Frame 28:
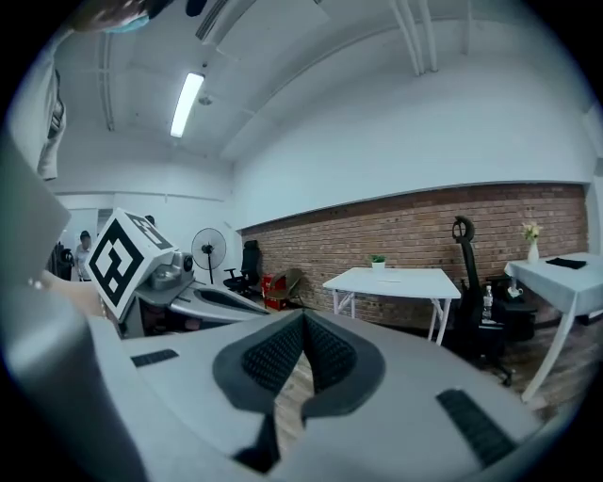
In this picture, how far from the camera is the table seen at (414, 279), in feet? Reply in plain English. Estimated at 2.6ft.
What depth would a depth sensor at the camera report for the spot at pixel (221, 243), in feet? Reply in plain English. Roughly 9.0ft.
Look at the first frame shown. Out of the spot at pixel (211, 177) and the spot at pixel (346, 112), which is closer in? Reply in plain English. The nearer one is the spot at pixel (346, 112).
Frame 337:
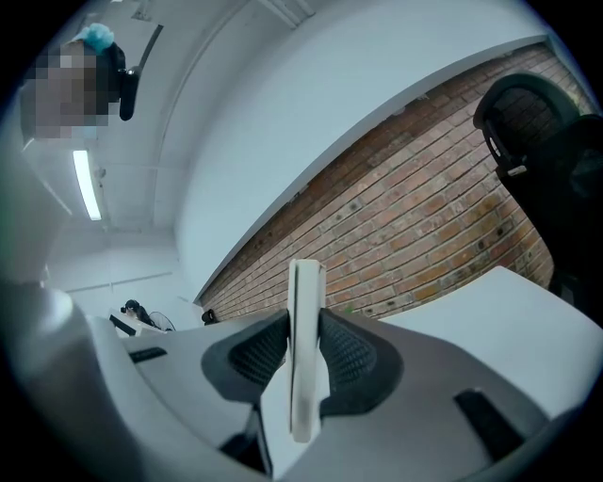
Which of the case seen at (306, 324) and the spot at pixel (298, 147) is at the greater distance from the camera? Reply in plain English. My answer is the spot at pixel (298, 147).
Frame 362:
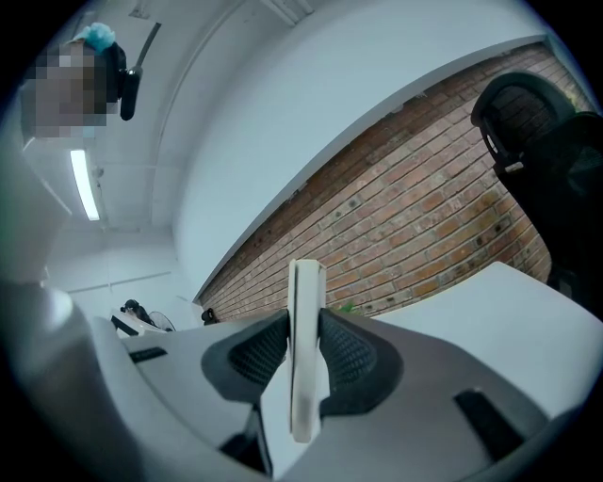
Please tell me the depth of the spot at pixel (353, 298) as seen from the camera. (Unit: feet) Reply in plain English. Around 2.2ft.
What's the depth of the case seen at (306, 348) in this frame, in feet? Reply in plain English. 0.3ft, roughly.
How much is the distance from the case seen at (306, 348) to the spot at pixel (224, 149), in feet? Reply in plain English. I'd say 4.5ft.
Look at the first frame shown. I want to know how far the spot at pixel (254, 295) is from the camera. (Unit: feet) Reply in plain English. Its depth is about 8.8ft.
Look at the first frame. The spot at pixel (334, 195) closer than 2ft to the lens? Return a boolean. false
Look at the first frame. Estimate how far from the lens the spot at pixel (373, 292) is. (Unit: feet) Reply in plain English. Its depth is about 2.4ft.
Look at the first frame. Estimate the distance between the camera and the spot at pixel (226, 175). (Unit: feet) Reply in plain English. The spot at pixel (226, 175) sits about 10.4ft away.
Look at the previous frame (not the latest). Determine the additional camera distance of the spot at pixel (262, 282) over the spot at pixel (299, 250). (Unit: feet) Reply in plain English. Approximately 0.8ft.
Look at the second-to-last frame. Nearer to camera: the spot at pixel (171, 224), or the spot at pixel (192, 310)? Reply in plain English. It's the spot at pixel (192, 310).
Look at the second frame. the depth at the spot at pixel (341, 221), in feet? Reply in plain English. Somewhere near 2.2ft.
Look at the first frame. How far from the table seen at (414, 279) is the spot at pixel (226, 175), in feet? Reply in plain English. Somewhere around 13.2ft.
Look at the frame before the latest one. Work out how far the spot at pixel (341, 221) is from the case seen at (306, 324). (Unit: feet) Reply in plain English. It comes to 2.0ft.
